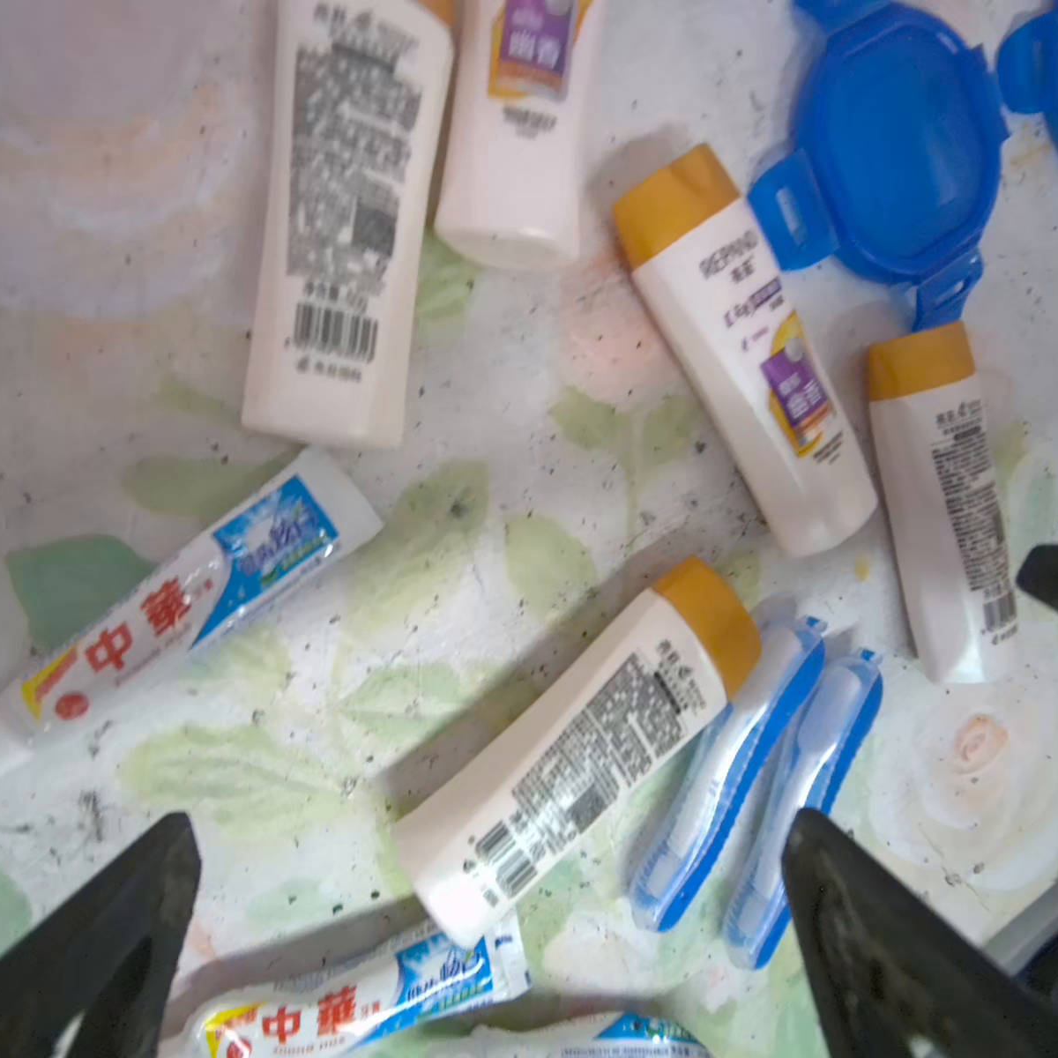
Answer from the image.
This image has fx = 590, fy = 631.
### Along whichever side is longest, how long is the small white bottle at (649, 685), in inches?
4.7 in

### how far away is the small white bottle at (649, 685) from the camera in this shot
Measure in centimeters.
17.5 cm

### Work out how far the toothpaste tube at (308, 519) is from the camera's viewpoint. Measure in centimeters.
15.4 cm

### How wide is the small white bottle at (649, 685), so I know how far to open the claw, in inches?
1.4 in

